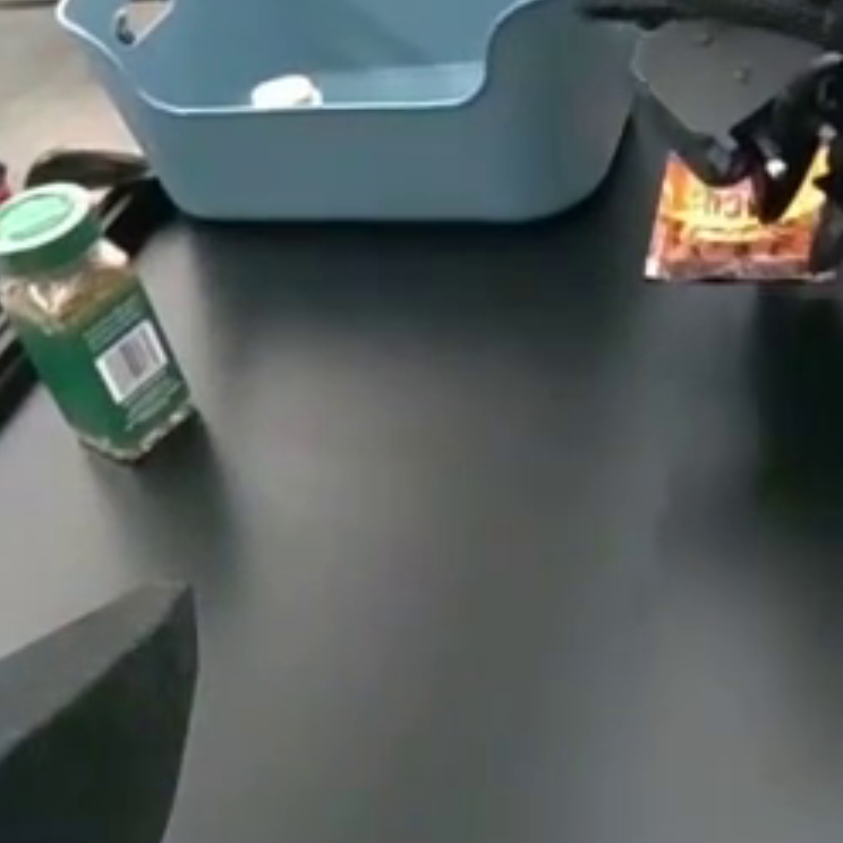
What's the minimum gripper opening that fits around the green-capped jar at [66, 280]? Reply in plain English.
I'd say 51mm.
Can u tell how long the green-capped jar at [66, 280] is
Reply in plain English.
About 113mm, I think.
